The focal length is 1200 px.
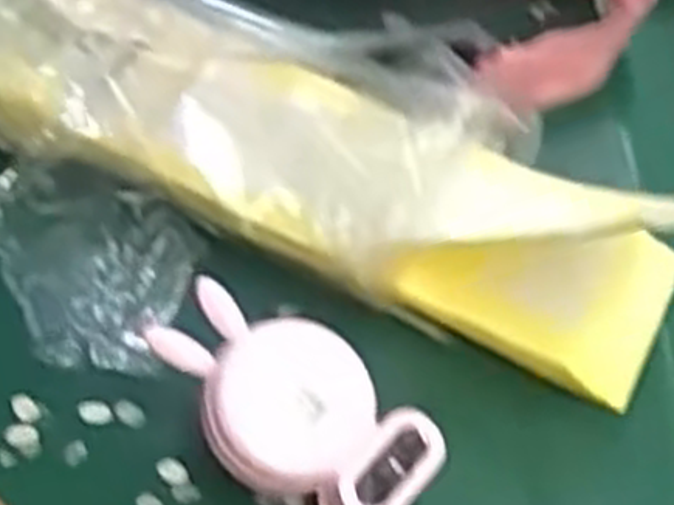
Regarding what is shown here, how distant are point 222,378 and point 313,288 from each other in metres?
0.06

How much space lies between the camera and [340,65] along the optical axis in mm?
426

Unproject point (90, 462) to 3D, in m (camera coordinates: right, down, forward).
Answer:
(-0.079, 0.067, 0.380)

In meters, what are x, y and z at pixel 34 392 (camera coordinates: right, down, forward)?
(-0.099, 0.046, 0.391)

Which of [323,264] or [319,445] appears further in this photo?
[323,264]

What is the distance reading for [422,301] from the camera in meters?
0.40

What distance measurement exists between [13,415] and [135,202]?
8.3 cm

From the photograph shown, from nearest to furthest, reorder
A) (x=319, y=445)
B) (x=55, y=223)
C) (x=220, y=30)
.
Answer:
(x=319, y=445) < (x=55, y=223) < (x=220, y=30)

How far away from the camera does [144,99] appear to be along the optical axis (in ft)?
1.44

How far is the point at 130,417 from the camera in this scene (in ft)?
1.28

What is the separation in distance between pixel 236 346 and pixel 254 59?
11.7cm

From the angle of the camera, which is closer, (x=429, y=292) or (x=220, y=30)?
(x=429, y=292)

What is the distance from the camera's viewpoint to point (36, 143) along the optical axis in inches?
16.47

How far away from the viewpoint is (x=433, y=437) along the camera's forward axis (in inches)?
13.95

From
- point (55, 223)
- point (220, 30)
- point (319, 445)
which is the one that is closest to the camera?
point (319, 445)

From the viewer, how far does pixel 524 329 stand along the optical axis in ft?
1.30

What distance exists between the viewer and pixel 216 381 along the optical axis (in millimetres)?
365

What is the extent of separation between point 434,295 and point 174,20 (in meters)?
0.14

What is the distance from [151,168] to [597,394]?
0.17 m

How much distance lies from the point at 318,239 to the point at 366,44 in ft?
0.24

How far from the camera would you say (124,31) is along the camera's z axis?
17.44 inches

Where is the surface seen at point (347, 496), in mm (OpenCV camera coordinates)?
(3, 71, 344)

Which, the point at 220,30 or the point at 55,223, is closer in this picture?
the point at 55,223
